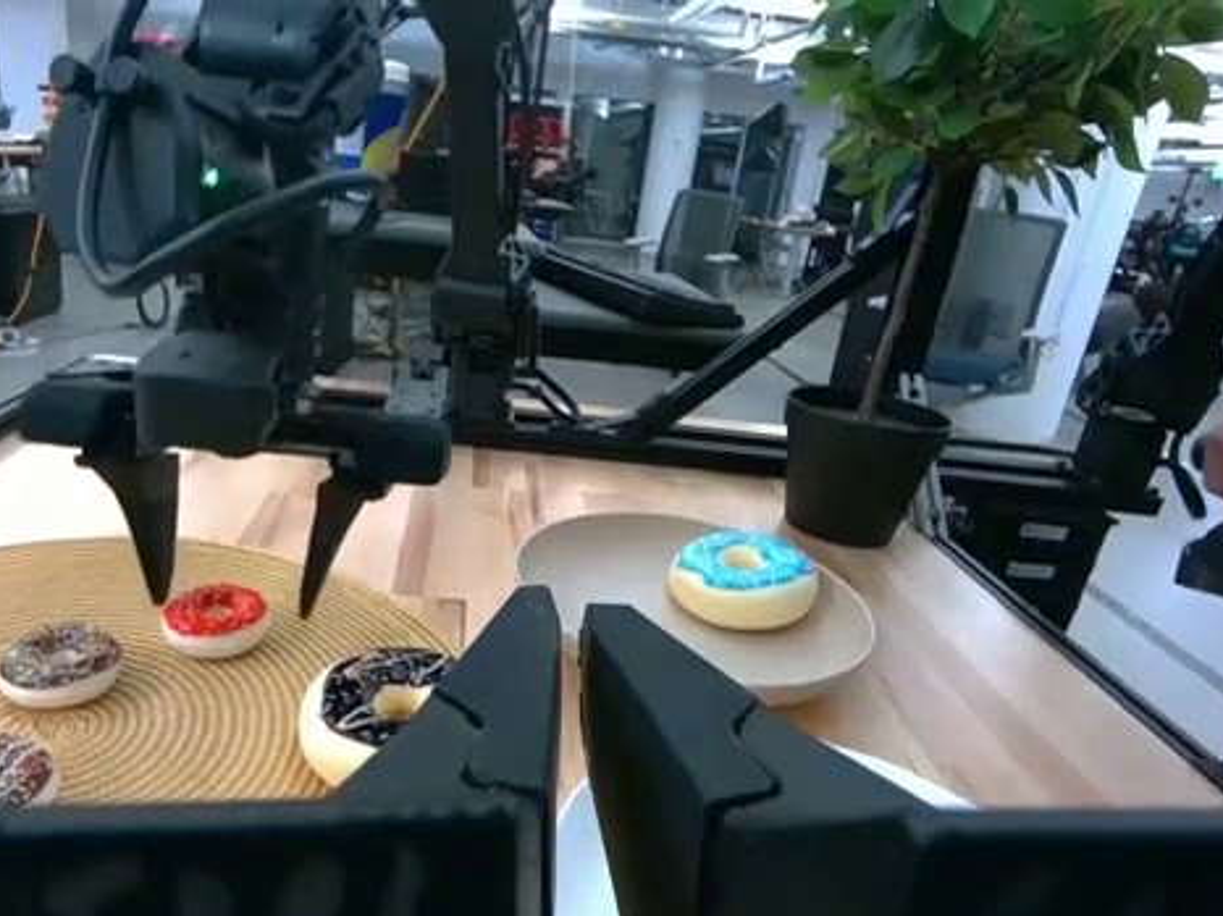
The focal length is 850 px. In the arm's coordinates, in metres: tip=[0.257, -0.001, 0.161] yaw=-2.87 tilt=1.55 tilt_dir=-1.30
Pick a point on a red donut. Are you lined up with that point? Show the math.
Red donut: at (216, 612)
Where the gripper would land if lowered vertically: below the picture
Error right in the picture ≈ -0.139 m
Error up in the picture ≈ 0.288 m
Picture right, in the arm's axes = (cos(yaw), sin(yaw)) = (cos(-2.87), sin(-2.87)) = (-0.963, -0.268)
Picture up, in the arm's axes = (-sin(yaw), cos(yaw)) = (0.268, -0.963)
Move = error right × picture right + error up × picture up = -0.139 × (-0.963, -0.268) + 0.288 × (0.268, -0.963) = (0.211, -0.240) m
Target = tip + move = (0.257, -0.001) + (0.211, -0.240) = (0.468, -0.241) m
Distance to move = √(0.211² + (-0.240)²) = 0.320 m
Lined up (within 0.02 m)? 0.320 ≥ 0.02, so no
